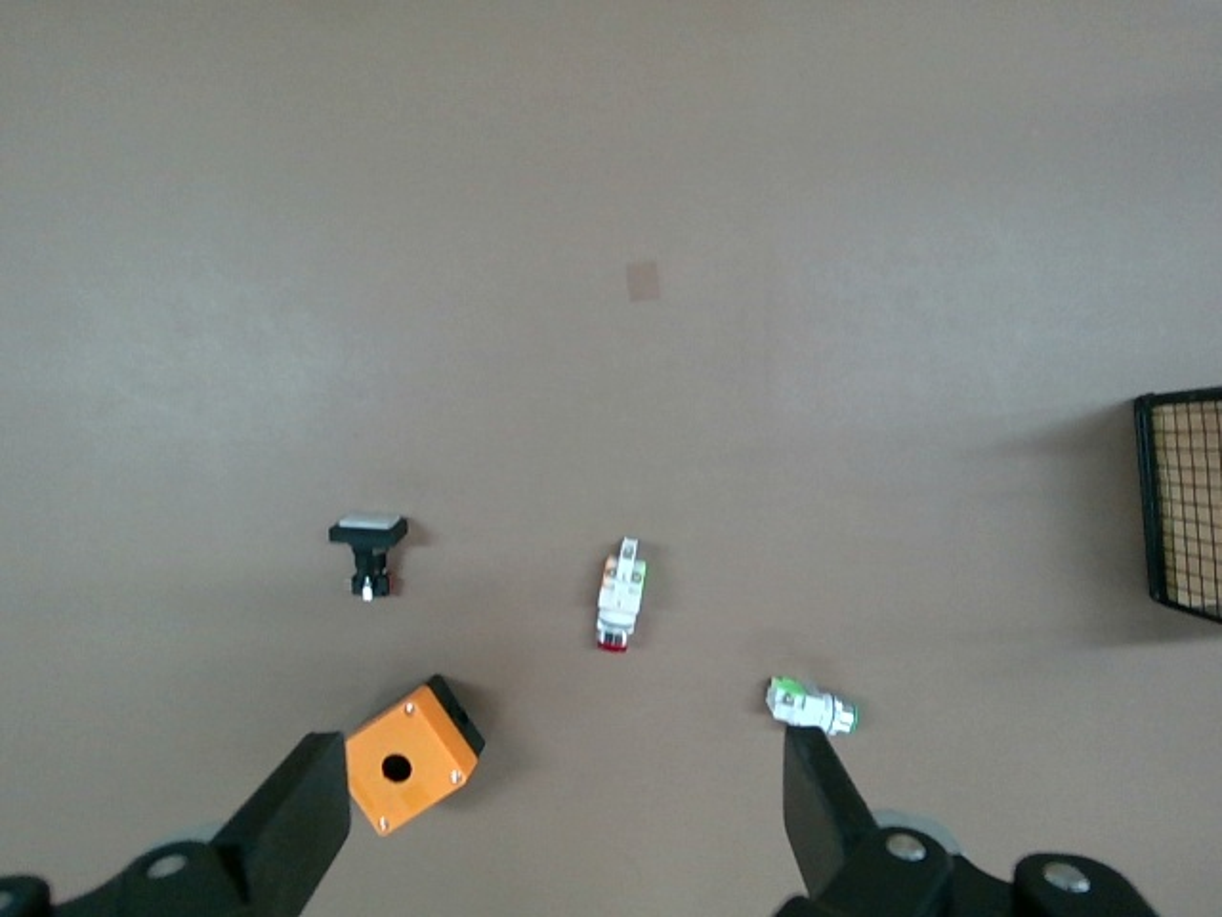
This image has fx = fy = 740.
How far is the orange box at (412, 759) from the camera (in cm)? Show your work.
True span ≈ 7.3 cm
Opposite edges: (382, 713), (439, 799)
Span in pixels = √((439 − 382)² + (799 − 713)²) = 103 px
Distance from the camera = focal length × true span ÷ span in pixels = 740 × 7.3 ÷ 103 = 52.4 cm
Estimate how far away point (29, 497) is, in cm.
59.2
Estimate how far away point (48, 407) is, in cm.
58.8
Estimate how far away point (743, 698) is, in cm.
57.4
